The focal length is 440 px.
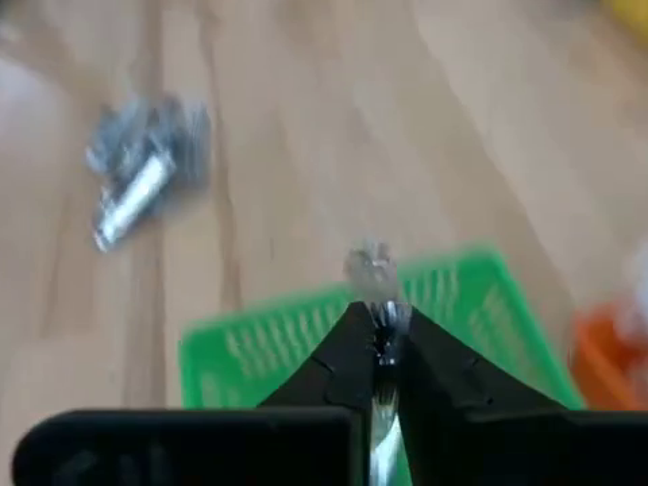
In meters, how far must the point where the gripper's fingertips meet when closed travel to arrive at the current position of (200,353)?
0.107

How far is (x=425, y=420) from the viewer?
0.071 metres

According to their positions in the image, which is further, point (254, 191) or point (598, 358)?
point (254, 191)

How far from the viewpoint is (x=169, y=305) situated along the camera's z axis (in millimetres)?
263

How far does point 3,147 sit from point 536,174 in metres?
0.410

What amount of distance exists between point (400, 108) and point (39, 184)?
0.280m

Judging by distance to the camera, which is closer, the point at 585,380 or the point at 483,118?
the point at 585,380

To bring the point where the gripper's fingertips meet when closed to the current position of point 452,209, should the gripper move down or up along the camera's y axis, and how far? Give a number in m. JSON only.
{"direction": "up", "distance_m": 0.041}

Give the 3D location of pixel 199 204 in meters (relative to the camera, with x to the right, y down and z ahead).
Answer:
(-0.087, -0.027, 0.304)

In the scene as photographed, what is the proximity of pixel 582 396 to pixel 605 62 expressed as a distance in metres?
0.285

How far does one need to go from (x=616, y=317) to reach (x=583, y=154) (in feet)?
0.553

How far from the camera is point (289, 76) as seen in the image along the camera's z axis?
37.1cm

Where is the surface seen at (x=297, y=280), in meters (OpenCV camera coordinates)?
(-0.016, 0.023, 0.265)

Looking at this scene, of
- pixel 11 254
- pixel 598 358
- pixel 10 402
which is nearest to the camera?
pixel 598 358

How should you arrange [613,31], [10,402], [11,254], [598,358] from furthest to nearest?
1. [613,31]
2. [11,254]
3. [10,402]
4. [598,358]

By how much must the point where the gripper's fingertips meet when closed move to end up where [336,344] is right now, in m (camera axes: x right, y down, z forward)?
(-0.010, -0.001, -0.030)

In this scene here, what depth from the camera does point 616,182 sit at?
283 mm

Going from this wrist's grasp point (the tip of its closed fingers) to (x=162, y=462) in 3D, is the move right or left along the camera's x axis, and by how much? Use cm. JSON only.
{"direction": "left", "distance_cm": 2.6}

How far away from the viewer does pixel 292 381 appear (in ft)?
0.214

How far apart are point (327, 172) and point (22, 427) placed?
0.234 metres

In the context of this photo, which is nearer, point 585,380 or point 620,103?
point 585,380

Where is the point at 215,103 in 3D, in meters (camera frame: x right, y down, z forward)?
(-0.090, -0.116, 0.361)

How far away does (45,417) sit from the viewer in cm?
23.4

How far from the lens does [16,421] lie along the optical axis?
23.4 cm

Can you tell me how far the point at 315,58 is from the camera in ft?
1.253

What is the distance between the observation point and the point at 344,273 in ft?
0.868

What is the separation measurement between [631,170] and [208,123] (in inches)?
12.19
